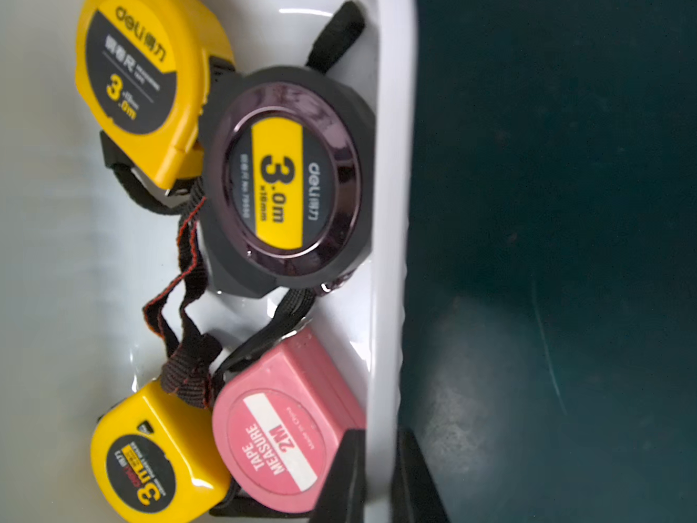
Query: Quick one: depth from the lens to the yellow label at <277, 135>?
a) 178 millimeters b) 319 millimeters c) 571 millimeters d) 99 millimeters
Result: d
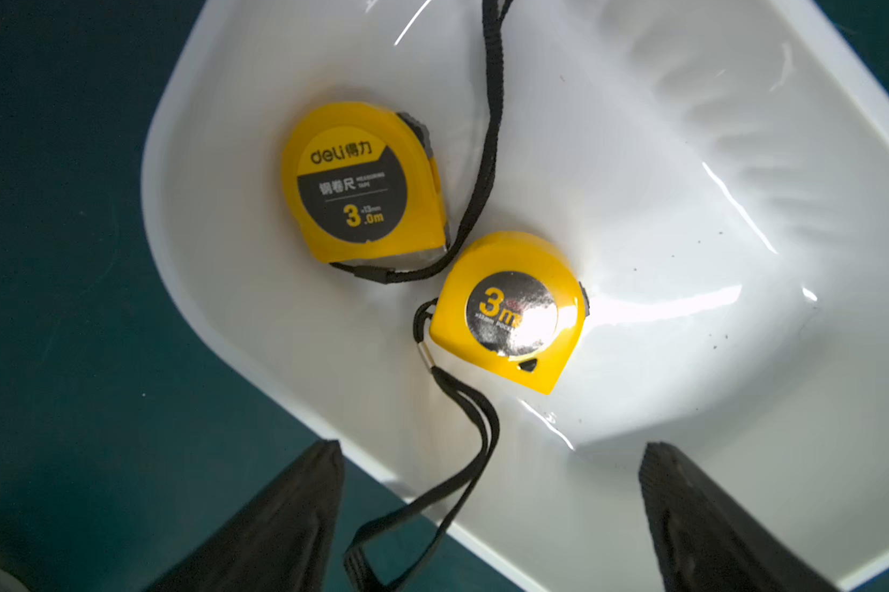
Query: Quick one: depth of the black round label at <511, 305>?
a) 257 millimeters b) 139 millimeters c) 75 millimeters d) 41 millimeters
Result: b
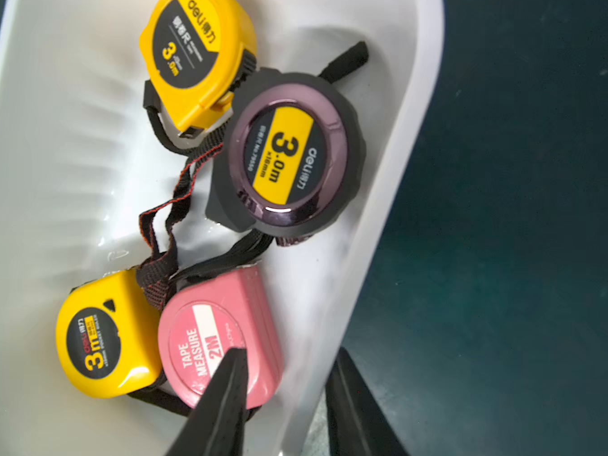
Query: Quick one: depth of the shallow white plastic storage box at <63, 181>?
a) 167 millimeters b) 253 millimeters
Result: a
